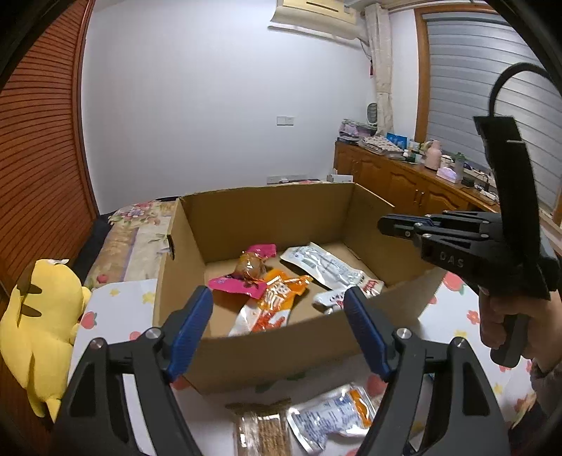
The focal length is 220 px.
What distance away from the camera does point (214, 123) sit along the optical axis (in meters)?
1.649

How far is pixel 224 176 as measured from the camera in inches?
76.64

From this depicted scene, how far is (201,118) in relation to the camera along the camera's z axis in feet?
5.195

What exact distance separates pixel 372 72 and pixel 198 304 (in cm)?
261.6

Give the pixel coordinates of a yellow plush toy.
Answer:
(38, 316)

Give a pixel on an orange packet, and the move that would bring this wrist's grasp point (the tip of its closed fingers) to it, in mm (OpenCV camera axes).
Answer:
(277,298), offset (-2, 51, 140)

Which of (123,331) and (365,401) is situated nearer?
(365,401)

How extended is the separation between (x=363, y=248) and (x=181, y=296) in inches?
11.88

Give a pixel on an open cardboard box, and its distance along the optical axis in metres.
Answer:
[259,210], 0.335 metres

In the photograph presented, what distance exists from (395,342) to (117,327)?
31.9 centimetres

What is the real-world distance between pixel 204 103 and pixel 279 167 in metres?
0.967

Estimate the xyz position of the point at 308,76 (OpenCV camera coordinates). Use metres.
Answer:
(0.277, -1.487, 1.657)

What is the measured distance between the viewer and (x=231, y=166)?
6.294ft

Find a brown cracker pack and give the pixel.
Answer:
[263,431]

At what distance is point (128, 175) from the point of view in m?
1.582

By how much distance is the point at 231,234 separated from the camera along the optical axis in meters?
0.339

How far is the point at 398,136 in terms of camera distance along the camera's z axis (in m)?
1.616

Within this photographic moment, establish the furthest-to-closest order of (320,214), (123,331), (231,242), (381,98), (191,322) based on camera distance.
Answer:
1. (381,98)
2. (320,214)
3. (231,242)
4. (123,331)
5. (191,322)

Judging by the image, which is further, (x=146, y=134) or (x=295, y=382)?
(x=146, y=134)

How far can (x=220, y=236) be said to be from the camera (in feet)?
1.096

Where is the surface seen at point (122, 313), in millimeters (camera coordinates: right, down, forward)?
(-227, 118, 236)

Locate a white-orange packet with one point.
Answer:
(333, 417)

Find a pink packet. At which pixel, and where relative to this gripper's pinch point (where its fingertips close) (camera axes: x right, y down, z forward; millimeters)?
[241,284], offset (-49, 33, 142)
